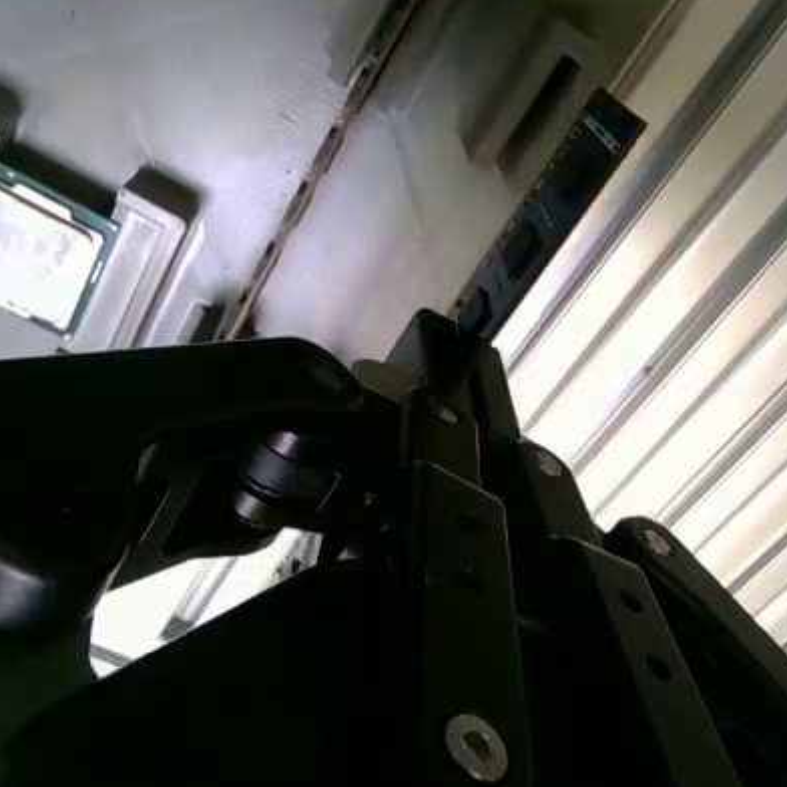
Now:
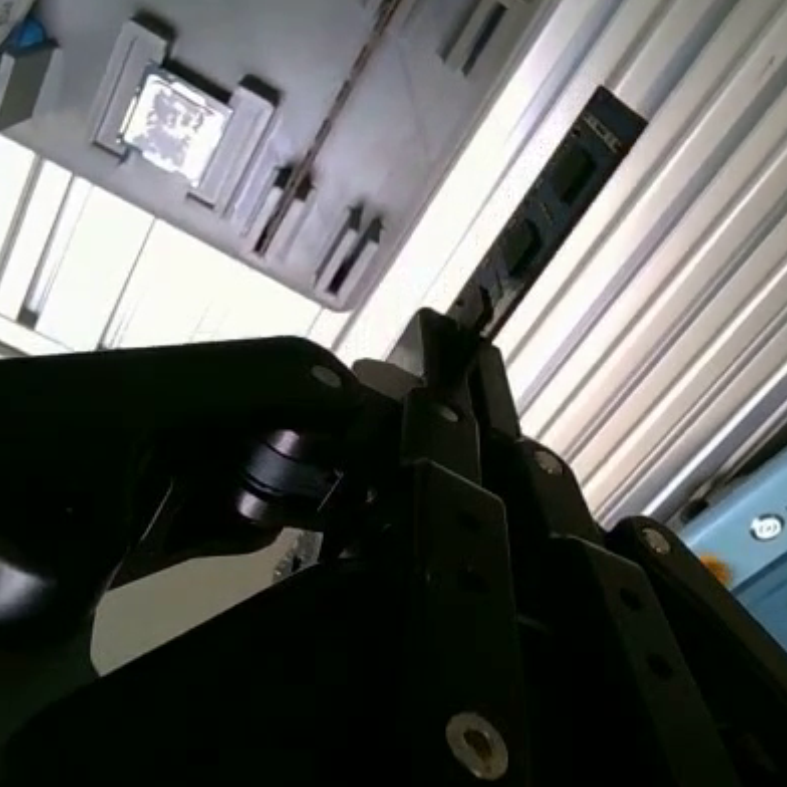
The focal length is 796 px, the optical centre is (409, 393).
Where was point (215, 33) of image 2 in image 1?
[91, 92]
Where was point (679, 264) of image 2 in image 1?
out of view
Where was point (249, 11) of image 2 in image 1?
[141, 64]
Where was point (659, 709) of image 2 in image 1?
on the gripper
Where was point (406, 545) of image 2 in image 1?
on the gripper
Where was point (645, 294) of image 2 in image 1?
[762, 477]
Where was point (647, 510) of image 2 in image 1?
hidden
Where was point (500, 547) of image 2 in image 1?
on the gripper
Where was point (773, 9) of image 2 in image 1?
out of view
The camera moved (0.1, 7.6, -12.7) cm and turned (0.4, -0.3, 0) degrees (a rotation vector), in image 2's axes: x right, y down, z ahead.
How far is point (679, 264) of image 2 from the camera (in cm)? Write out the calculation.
Match in image 1: out of view, so can't triangulate
Estimated depth: about 37.1 cm
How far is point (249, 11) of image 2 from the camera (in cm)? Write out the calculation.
Match in image 1: (141, 64)
Lens distortion: small
Without the rotation = (141, 64) rotated by (-0.4, 0.3, 0) degrees = (146, 71)
Parallax in x = 146 - 249 = -103 px
Pixels from centre = 146 - 409 = -263 px
Depth = (focal length * move right - pixels from centre * move ahead) / parallax = (796 * 0.1 - (-263) * (-12.7)) / (-103) = (79.6 - 3340.1) / (-103) = -3260.5 / (-103) = 31.7 cm
